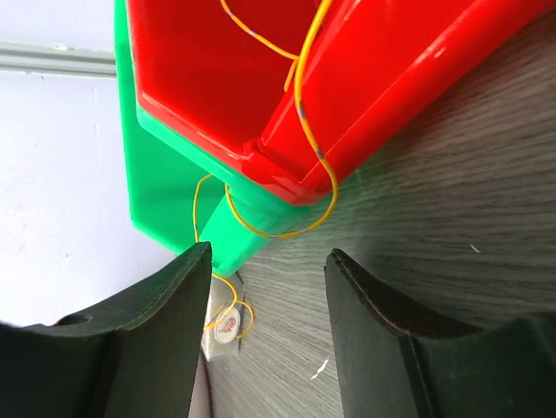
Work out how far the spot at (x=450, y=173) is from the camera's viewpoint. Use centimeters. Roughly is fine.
11 cm
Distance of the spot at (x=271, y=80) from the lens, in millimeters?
124 mm
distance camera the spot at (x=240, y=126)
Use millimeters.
115 mm
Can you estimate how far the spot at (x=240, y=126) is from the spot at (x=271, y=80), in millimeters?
22 mm
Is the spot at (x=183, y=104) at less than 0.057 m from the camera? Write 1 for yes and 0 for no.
0
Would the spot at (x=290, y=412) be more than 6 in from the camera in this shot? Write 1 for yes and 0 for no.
1
